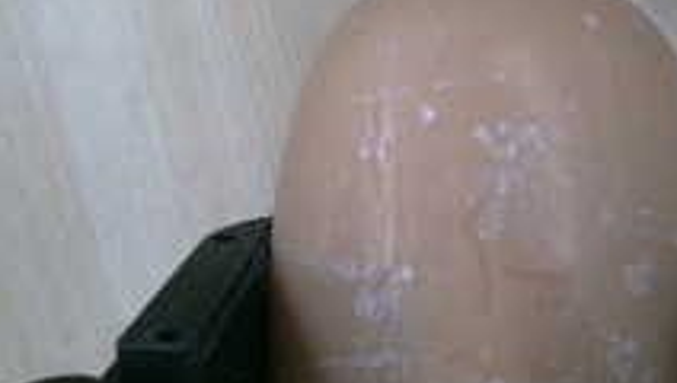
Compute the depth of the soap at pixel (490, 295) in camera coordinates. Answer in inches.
Depth: 2.7 in.

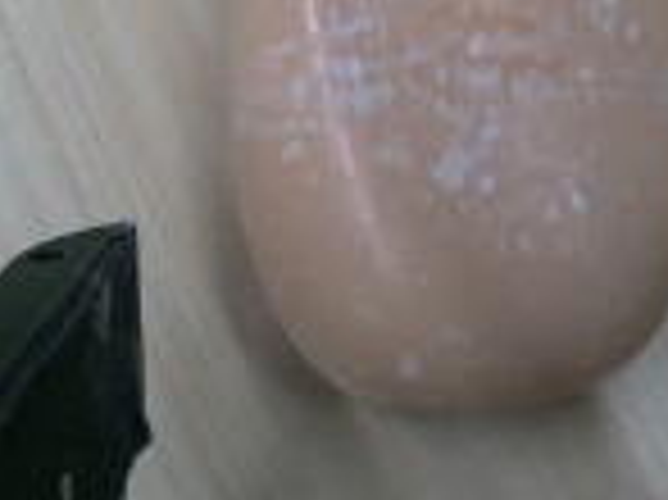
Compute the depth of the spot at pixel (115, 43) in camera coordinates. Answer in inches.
Depth: 5.4 in.

